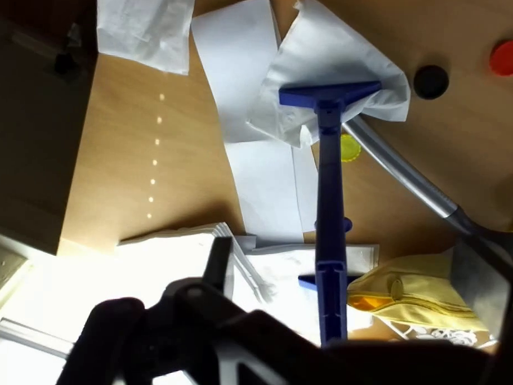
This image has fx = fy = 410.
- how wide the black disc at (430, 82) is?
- 3.2 cm
